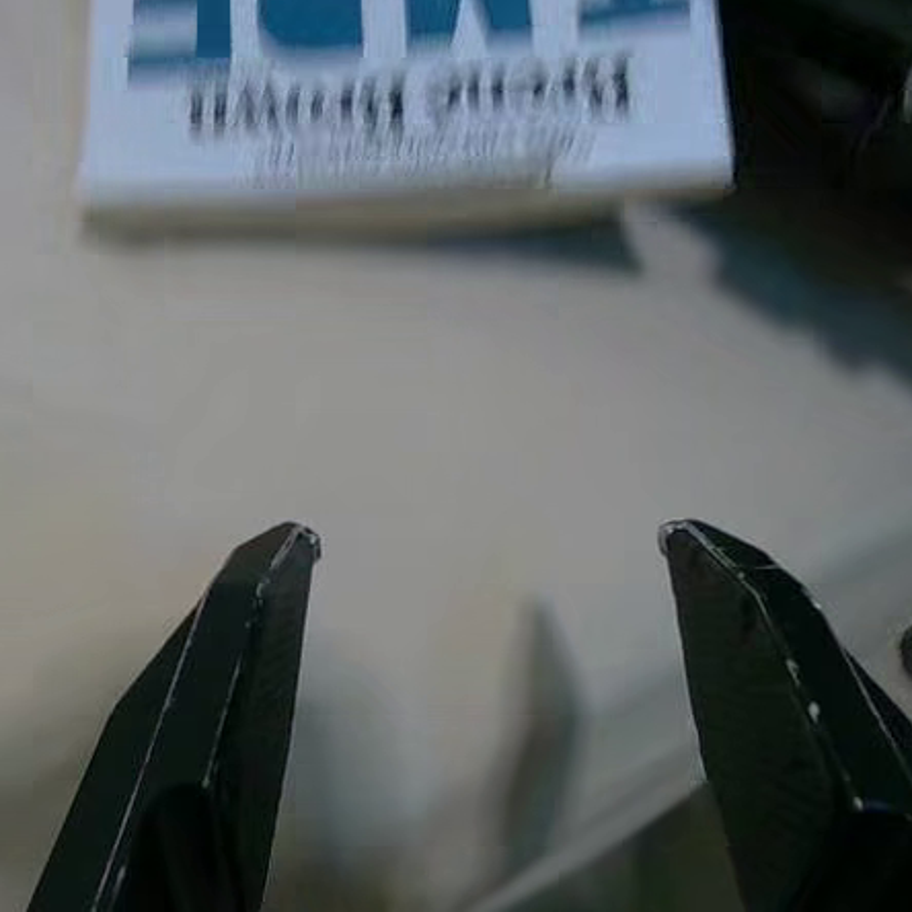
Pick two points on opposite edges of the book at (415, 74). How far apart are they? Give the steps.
Actual span ≈ 12.6 cm
Edges: (89, 74), (722, 74)
Span in the image = 722 - 89 = 633 px
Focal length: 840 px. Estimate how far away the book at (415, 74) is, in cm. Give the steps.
Depth = focal length * actual span / span in the image = 840 * 12.6 / 633 = 16.7 cm
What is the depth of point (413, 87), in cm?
16.4
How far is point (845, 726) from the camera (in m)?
0.069
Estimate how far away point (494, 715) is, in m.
0.144
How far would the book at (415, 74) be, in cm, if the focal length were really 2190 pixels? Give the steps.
Depth = focal length * actual span / span in the image = 2190 * 12.6 / 633 = 43.6 cm
